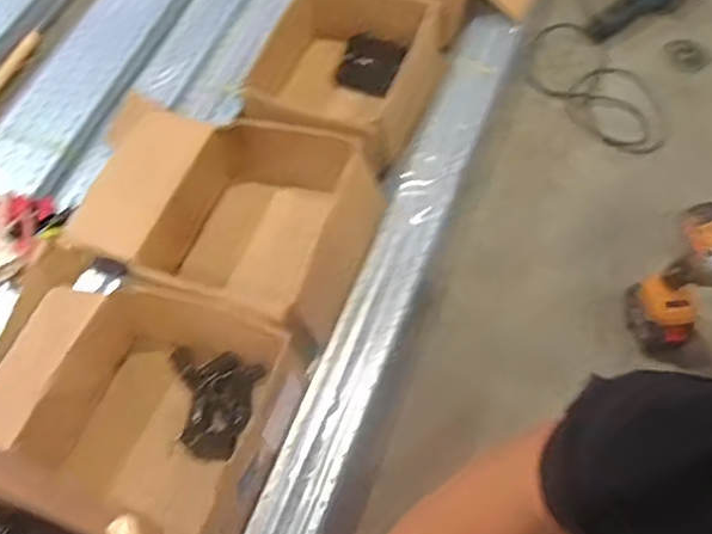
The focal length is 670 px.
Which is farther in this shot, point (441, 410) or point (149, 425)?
point (441, 410)

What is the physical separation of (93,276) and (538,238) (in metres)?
0.821

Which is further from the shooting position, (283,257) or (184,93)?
(184,93)

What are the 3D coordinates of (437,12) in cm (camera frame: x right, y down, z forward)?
(14.5, -46.9, 129.6)

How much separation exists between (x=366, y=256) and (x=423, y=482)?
0.369 m

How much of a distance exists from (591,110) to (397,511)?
91.3 cm

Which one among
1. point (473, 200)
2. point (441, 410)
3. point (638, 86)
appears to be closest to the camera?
point (441, 410)

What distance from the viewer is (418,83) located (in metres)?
1.234

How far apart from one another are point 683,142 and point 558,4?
49.4 cm

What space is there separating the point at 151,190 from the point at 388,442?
1.836 ft

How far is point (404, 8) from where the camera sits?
4.507 feet

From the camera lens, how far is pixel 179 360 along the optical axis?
99.4cm

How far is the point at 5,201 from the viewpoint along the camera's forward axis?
3.819 feet

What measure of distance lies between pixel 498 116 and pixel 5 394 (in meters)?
1.046

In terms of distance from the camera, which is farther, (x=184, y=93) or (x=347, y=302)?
(x=184, y=93)

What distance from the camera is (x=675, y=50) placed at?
158.1cm

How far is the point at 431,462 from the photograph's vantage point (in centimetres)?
106.2

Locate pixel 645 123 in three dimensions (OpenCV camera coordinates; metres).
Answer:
(0.569, -0.281, 1.415)

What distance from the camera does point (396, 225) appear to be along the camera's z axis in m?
1.107

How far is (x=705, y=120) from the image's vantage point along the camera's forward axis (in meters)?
1.453

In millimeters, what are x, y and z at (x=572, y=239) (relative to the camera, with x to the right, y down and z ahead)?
(410, -49, 1337)

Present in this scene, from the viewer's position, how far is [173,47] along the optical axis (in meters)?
1.447

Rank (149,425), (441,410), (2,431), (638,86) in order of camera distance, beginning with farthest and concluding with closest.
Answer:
1. (638,86)
2. (441,410)
3. (149,425)
4. (2,431)
